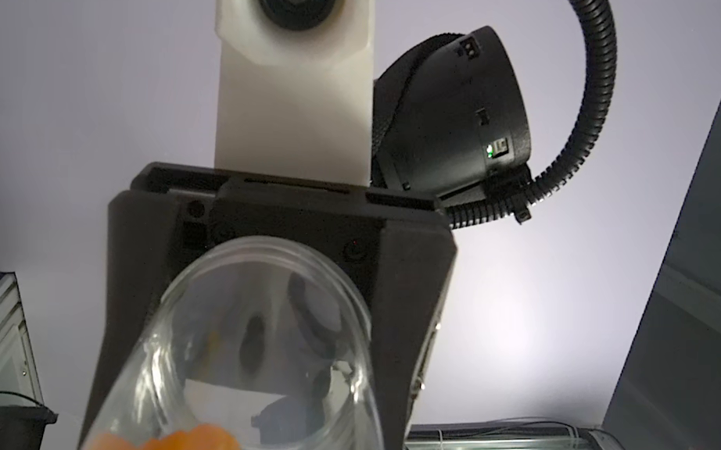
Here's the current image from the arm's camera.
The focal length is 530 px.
How far from the camera would you say the surface at (480, 418) is in inches? No need to be exact.

36 inches

Measure the straight-line distance from the surface at (331, 20) to the surface at (13, 392). I need it in inches. No need to be exact.

30 inches

Tell me the distance from the viewpoint to the surface at (62, 258). I need it in inches. No need to be exact.

27 inches

What's the depth to the surface at (64, 369) in inches? No need to be exact.

29 inches

